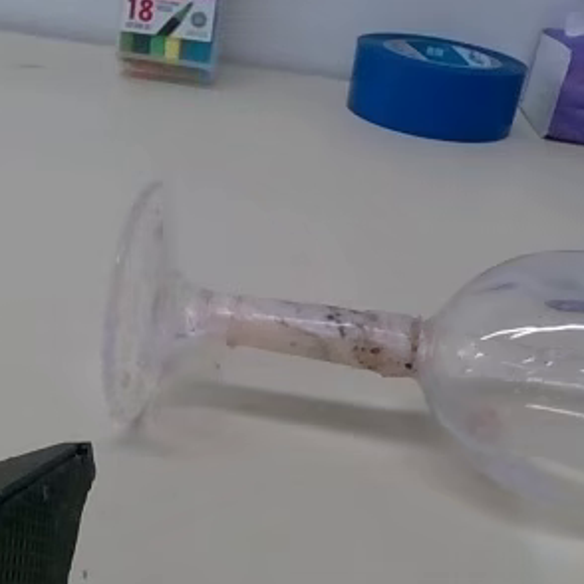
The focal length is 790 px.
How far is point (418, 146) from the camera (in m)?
0.500
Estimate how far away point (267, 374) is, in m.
0.243
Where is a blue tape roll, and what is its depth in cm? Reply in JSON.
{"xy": [424, 86], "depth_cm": 50.5}
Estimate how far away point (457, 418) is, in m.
0.225
